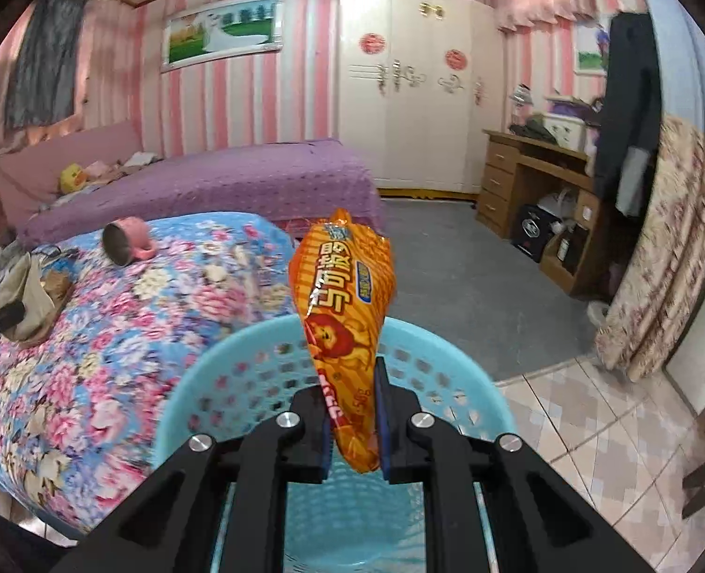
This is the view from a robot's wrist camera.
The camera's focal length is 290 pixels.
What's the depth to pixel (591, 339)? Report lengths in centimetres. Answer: 92.6cm
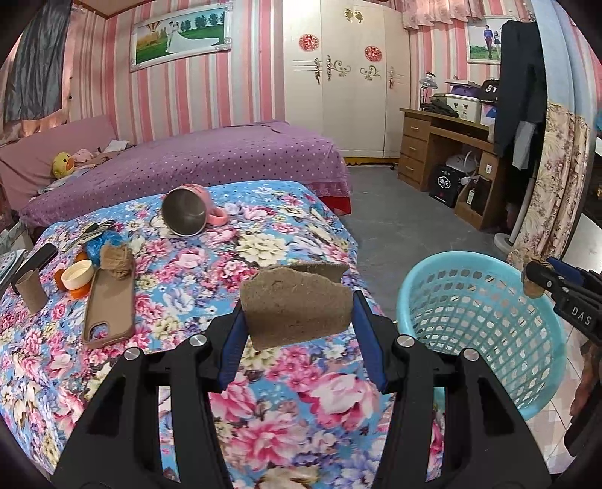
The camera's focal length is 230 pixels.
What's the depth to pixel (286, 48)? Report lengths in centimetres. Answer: 172.4cm
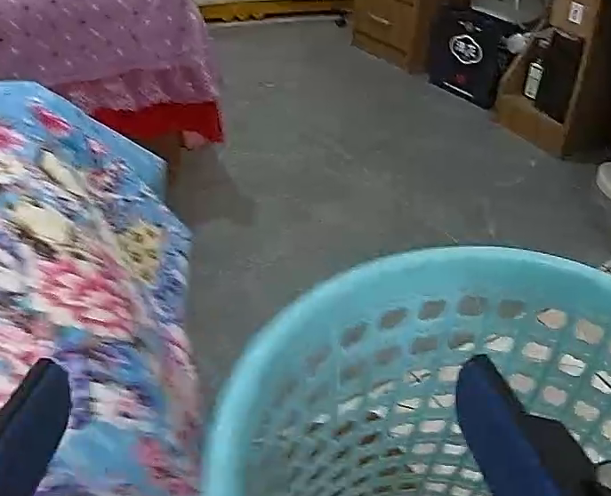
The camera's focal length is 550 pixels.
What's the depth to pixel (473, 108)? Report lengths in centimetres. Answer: 178.5cm
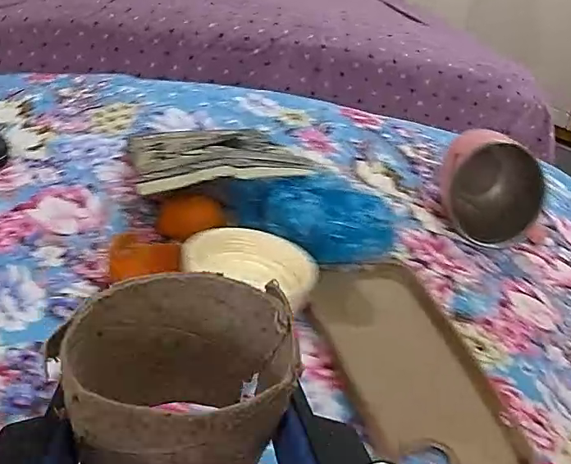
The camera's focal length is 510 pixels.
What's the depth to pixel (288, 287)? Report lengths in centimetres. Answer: 22.7cm
